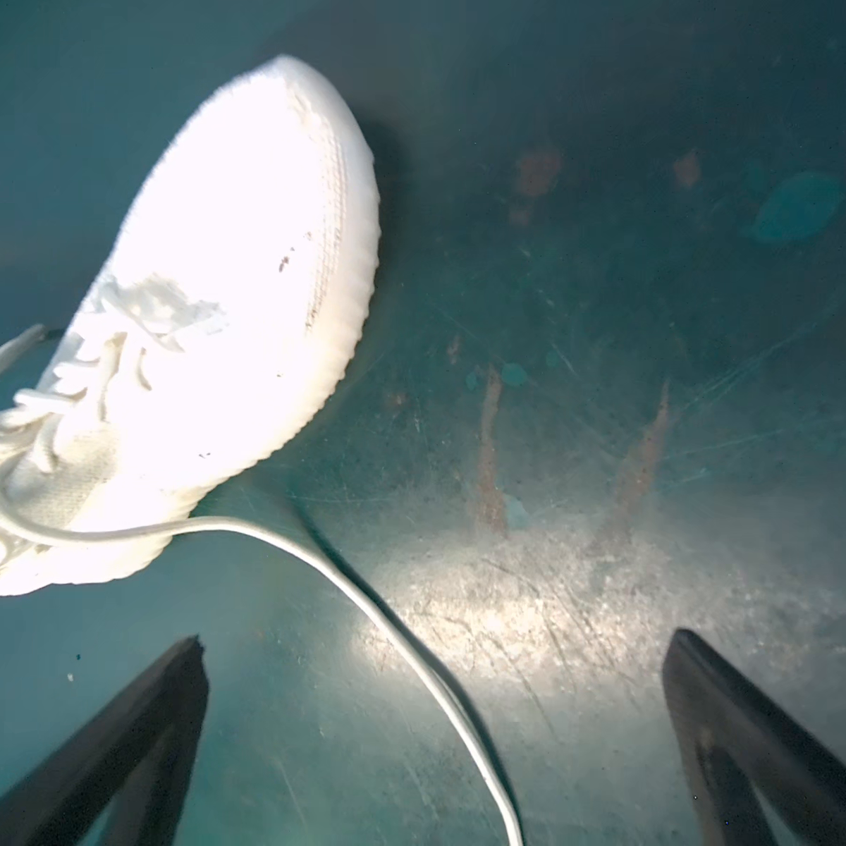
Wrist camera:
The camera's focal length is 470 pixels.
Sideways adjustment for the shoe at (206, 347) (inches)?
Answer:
2.9 left
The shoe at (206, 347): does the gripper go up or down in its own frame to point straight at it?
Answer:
up
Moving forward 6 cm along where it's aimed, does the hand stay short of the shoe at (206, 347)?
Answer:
yes
